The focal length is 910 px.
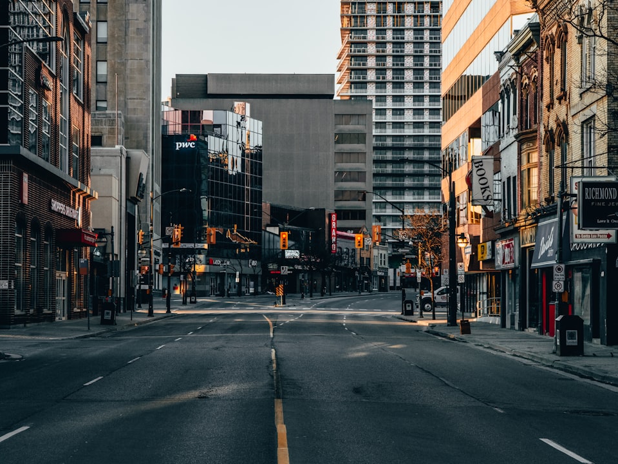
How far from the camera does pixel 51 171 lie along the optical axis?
44.8 meters

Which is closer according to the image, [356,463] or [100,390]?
[356,463]

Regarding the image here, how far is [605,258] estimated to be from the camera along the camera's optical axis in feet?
96.9

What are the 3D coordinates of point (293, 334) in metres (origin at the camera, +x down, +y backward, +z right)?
(4.04, -35.90, -0.60)

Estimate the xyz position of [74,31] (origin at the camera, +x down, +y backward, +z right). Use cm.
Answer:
(-1176, -5344, -1380)

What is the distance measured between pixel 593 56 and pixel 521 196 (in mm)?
10756

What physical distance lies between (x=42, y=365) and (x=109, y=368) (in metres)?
2.50

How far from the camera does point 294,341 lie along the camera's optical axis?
31.5 m

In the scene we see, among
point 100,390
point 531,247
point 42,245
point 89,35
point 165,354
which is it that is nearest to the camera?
point 100,390

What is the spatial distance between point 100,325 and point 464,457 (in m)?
35.9

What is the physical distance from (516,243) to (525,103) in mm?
6352

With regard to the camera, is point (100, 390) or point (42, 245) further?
point (42, 245)

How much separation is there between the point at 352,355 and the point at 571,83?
46.1 feet

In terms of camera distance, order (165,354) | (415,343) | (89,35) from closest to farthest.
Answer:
(165,354) → (415,343) → (89,35)

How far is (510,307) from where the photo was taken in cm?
4404

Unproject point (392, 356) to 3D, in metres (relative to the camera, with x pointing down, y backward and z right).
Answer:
(3.52, -25.96, 2.37)

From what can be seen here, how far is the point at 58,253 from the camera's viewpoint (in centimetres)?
5063

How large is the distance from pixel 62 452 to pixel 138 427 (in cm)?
199

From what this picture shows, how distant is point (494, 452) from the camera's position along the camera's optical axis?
11.0m

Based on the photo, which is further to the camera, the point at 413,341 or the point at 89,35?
the point at 89,35

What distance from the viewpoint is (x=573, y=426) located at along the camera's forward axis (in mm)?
13397

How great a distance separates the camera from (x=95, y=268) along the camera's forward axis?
61.0 metres

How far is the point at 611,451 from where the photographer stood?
11380mm
